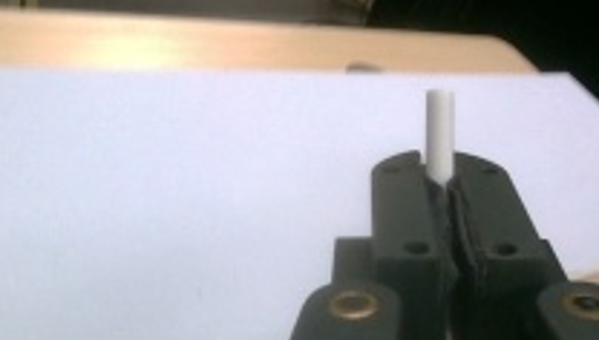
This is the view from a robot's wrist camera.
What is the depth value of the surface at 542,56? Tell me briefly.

The depth is 1285 mm.

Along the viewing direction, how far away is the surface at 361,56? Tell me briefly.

Depth: 587 mm.

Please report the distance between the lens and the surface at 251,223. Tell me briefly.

The surface at 251,223 sits about 354 mm away.

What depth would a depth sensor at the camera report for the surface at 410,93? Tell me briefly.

520 mm or so.

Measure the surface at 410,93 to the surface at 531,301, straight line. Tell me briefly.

Approximately 461 mm.

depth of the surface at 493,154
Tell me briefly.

About 488 mm from the camera.

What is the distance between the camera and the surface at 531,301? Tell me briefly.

Depth: 71 mm.

